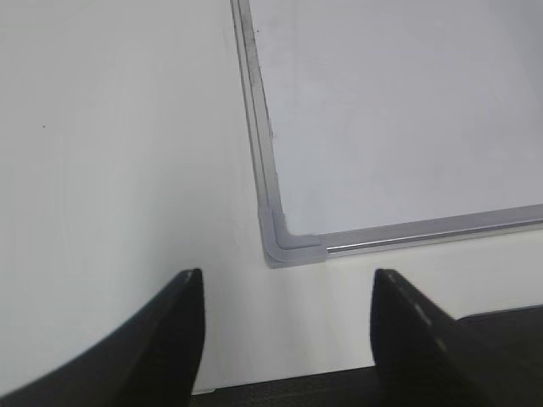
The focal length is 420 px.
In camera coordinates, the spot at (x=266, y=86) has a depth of 397 mm.
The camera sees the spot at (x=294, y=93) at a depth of 392 mm.
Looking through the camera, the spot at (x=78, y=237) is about 343 mm away.
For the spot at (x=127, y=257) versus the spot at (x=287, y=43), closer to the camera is the spot at (x=127, y=257).
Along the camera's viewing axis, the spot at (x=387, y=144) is 365 mm out.
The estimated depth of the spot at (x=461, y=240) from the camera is 332 mm.
